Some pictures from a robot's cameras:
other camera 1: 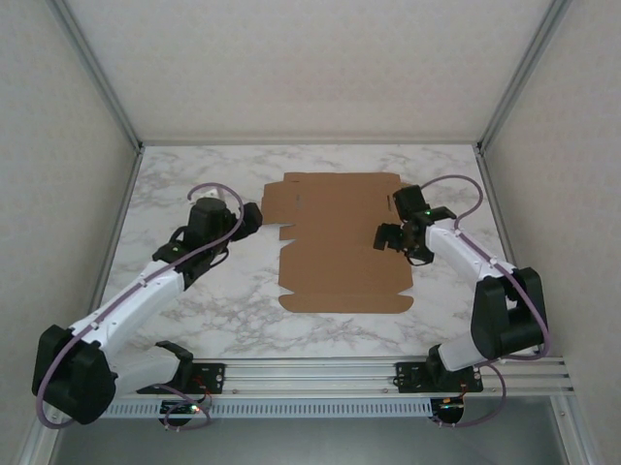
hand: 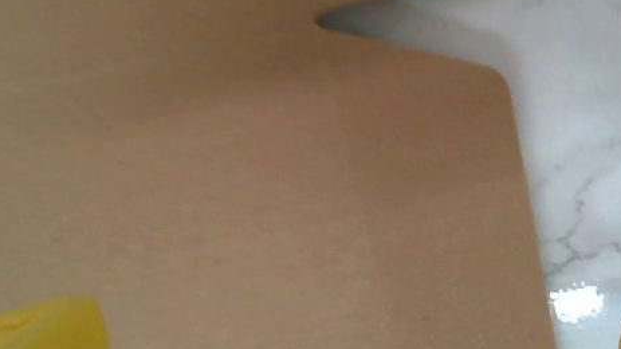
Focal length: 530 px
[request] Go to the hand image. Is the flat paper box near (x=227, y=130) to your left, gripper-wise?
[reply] Yes.
